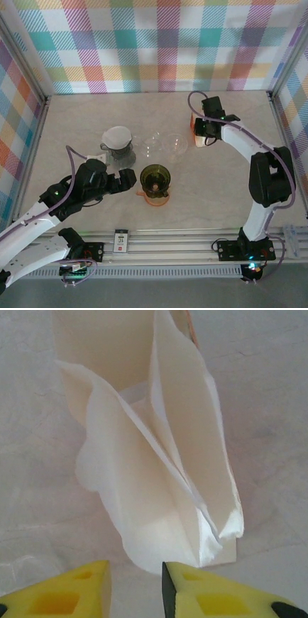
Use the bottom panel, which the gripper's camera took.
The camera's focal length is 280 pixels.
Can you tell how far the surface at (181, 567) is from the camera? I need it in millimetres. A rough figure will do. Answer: 83mm
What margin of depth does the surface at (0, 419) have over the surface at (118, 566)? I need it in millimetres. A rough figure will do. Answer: 31mm
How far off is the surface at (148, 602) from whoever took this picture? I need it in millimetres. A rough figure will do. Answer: 191mm
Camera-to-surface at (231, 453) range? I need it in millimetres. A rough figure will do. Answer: 198mm
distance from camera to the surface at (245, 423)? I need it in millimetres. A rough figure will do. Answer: 200mm
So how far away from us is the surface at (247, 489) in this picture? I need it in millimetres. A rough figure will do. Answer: 193mm
